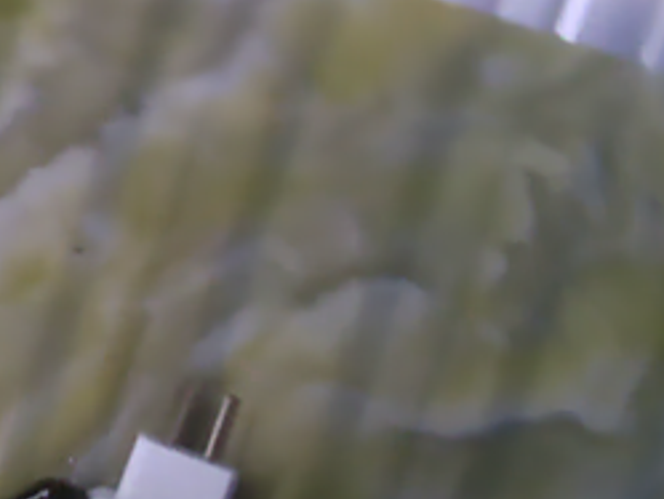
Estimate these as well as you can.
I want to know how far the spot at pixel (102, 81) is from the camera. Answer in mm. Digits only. 317
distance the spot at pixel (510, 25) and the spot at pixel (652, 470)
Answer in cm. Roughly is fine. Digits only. 12
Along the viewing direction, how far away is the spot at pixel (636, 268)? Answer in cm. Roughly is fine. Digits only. 34
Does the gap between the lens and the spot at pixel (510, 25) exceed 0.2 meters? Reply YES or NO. YES.
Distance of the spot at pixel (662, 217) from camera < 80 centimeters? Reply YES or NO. YES.
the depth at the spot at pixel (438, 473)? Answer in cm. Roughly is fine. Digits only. 33
